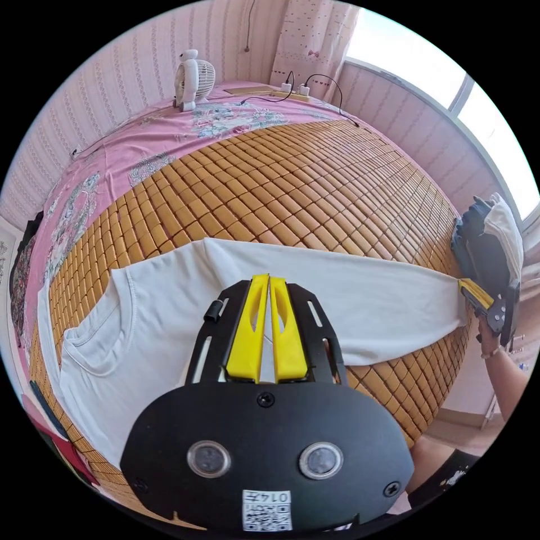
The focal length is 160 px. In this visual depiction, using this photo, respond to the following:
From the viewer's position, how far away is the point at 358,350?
0.726 feet

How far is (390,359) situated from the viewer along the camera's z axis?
0.725ft

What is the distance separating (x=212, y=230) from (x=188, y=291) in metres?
0.114

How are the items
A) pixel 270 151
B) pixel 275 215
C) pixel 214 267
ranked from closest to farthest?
pixel 214 267 < pixel 275 215 < pixel 270 151

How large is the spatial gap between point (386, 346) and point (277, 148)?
543 millimetres

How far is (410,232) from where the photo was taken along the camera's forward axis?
0.329 meters

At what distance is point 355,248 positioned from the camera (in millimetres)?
288

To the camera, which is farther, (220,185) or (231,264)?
(220,185)

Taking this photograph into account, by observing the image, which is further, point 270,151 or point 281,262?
point 270,151

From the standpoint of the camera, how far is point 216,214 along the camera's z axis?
278 millimetres

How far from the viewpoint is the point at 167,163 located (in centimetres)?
32.7

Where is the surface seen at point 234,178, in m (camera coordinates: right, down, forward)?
(-0.084, -0.220, 0.313)

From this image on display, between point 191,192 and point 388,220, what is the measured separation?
1.562ft

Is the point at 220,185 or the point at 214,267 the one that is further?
the point at 220,185

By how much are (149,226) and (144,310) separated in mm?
171

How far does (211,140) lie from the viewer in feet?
1.200

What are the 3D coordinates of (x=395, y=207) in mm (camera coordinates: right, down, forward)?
(359, -198, 352)

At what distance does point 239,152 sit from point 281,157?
0.116 m

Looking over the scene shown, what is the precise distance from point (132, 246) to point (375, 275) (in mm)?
485

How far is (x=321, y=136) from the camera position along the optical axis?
1.407ft

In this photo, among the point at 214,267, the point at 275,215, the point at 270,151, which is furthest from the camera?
the point at 270,151

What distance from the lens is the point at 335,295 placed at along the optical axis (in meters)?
0.250

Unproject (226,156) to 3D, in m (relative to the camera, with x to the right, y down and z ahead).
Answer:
(-0.119, -0.316, 0.341)
